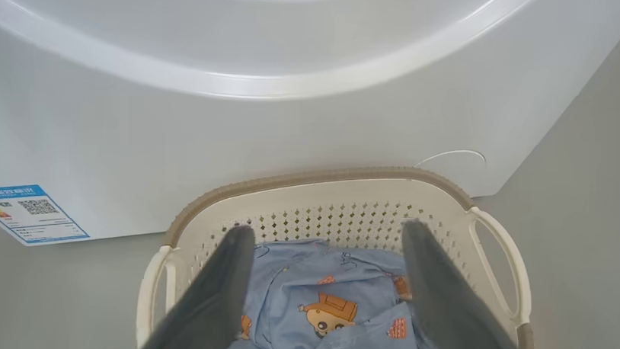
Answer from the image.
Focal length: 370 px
[INFO] depth of the spot at pixel (85, 323): 38.9 centimeters.
[INFO] farther target (the blue label sticker @ (26, 213), the spot at pixel (535, 51)): The blue label sticker @ (26, 213).
[INFO] sensor-to-spot at pixel (279, 161) distance: 35.2 centimeters.
[INFO] range to the spot at pixel (6, 177): 31.2 centimeters.
